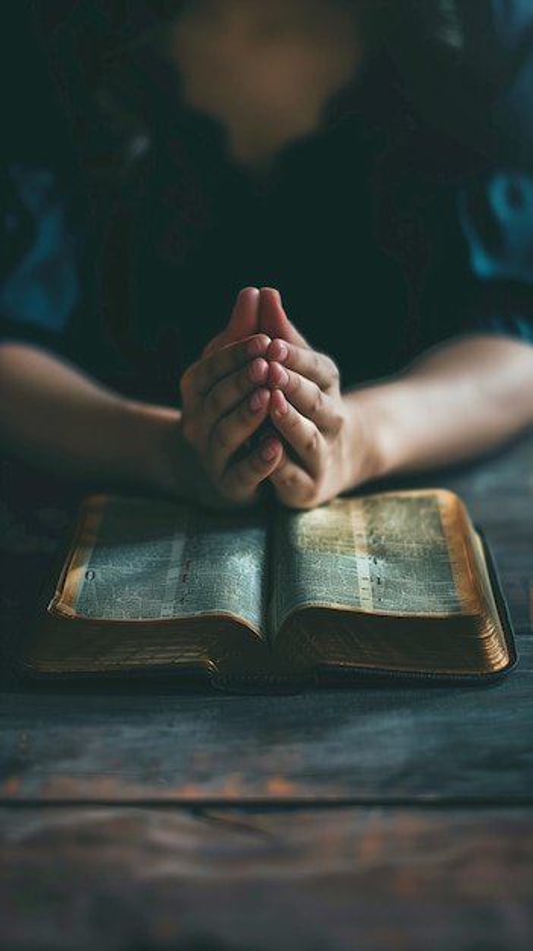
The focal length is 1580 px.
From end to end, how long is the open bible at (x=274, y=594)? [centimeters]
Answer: 28.0
